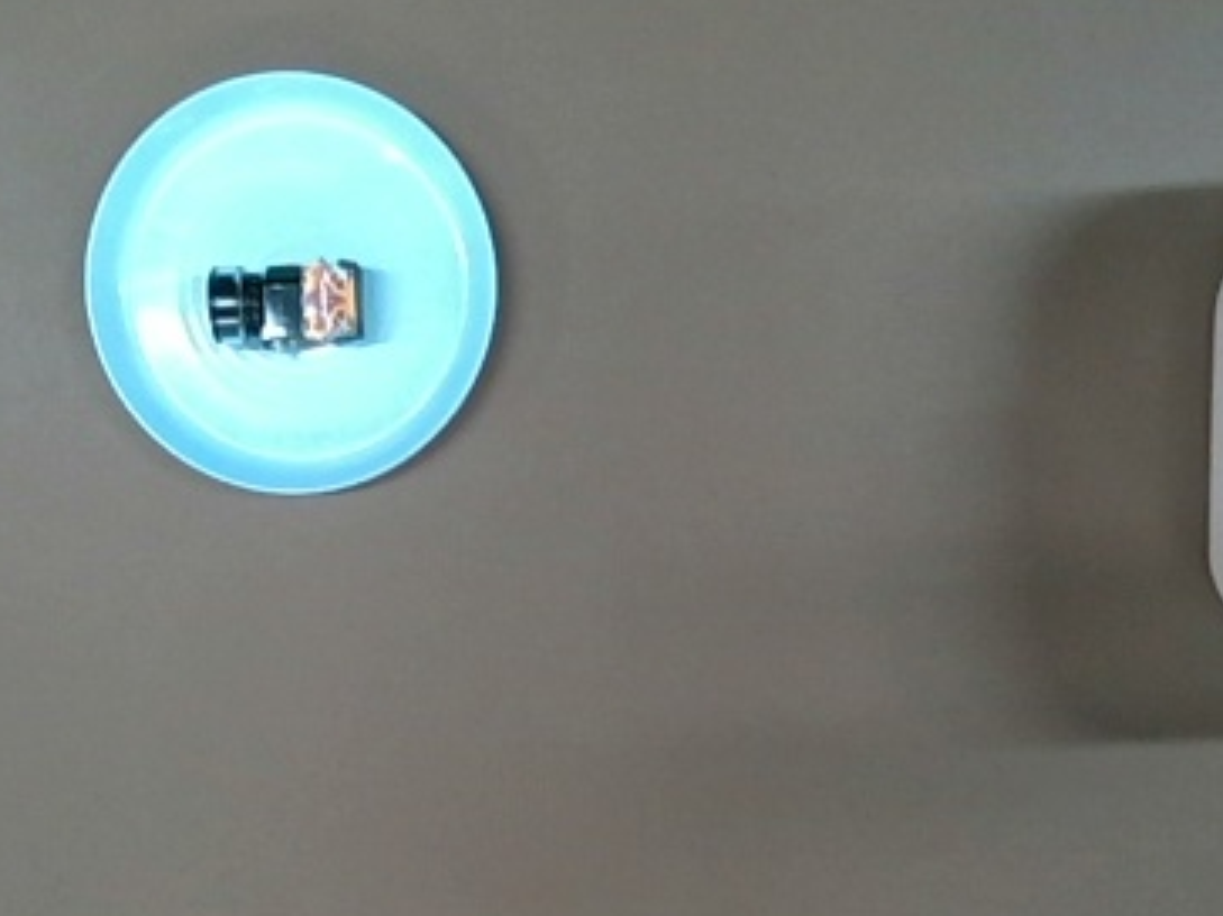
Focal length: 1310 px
In the real world, how wide is the blue plate at pixel (257,173)?
187 mm
Tell me how far into the scene the blue plate at pixel (257,173) sits, measured from the camera.
592 mm
